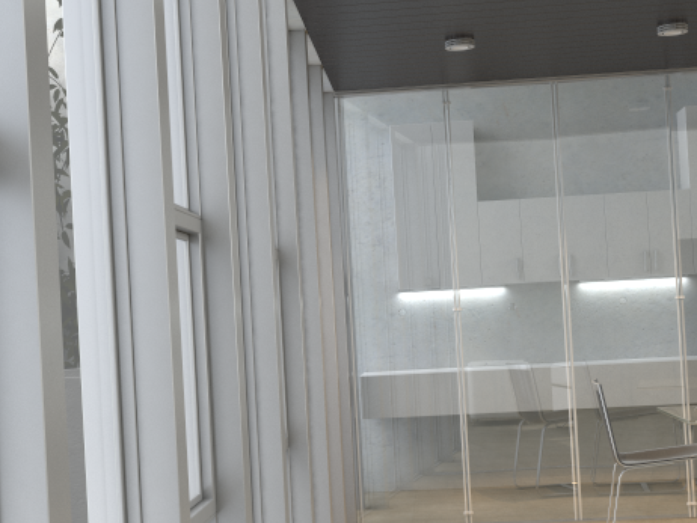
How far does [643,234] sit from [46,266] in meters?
6.62

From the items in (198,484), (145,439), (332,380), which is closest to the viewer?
(145,439)

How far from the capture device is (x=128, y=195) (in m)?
2.75

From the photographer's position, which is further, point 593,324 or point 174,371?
point 593,324

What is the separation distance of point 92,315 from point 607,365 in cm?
594

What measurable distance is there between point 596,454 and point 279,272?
3369 millimetres

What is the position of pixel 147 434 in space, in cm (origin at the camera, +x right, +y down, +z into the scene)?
(-41, 36, 273)

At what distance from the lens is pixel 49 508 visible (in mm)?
1814

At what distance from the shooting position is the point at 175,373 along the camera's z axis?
9.06ft

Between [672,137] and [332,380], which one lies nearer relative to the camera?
[332,380]

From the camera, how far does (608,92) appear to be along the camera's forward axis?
8.17 metres

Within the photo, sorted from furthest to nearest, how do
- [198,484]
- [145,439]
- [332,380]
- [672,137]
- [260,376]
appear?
[672,137], [332,380], [260,376], [198,484], [145,439]

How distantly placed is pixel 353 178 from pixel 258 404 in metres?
3.86

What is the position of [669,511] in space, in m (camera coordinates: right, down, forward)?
(1.92, 1.50, 8.03)

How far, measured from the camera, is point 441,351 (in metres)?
8.15

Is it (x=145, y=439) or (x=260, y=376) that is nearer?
(x=145, y=439)

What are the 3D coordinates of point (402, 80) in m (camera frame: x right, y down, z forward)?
(0.32, -1.07, 7.95)

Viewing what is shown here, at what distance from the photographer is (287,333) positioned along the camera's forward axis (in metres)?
5.47

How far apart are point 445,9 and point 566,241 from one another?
2.42 meters

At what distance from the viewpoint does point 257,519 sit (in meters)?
4.52

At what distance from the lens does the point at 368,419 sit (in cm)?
821

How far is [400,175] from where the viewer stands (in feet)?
27.0

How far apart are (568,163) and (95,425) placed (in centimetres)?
601
